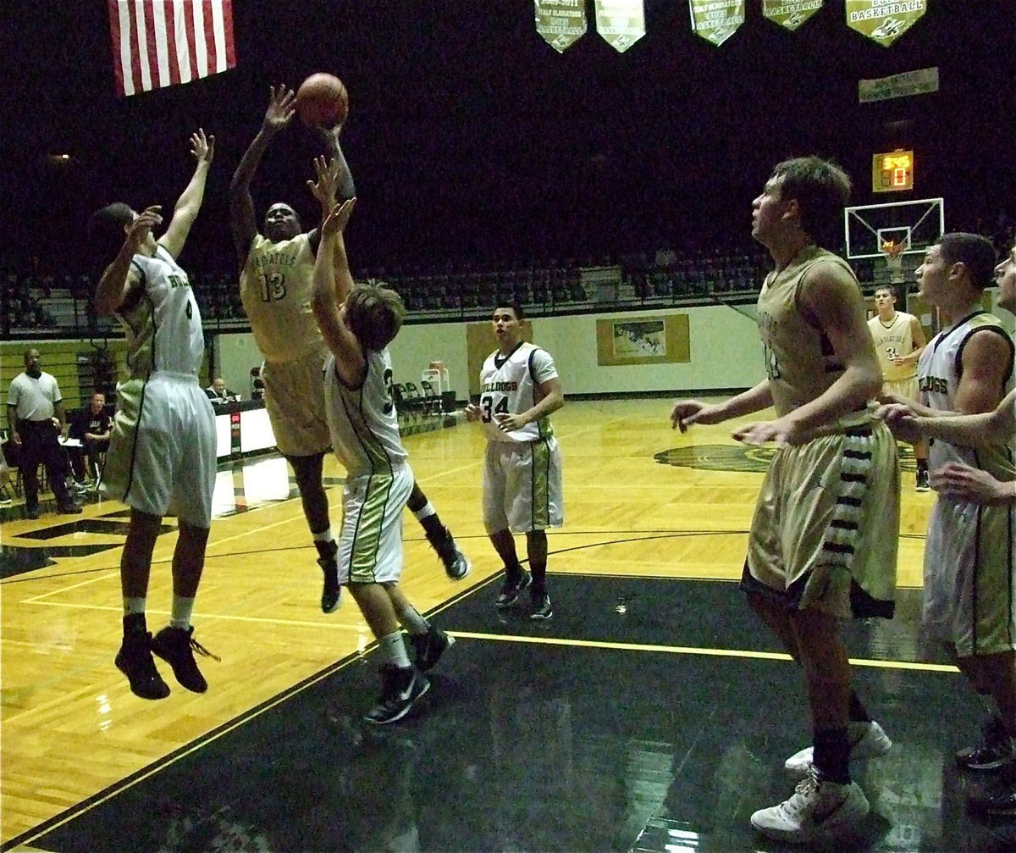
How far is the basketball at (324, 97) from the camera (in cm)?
375.0
